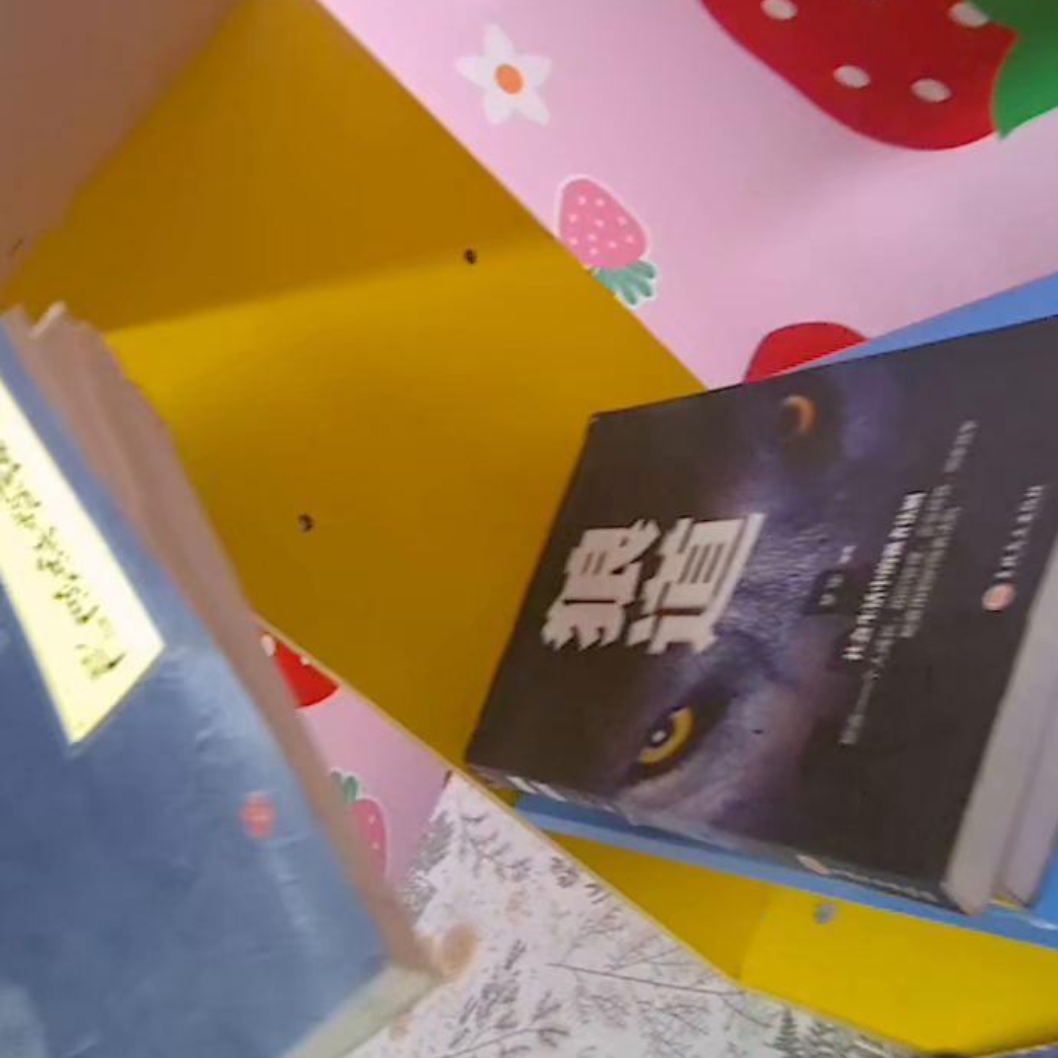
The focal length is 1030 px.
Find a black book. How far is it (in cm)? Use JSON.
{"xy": [842, 609], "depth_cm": 26.7}
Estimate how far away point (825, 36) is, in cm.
49.6
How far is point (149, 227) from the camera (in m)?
0.36
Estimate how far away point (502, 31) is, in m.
0.59
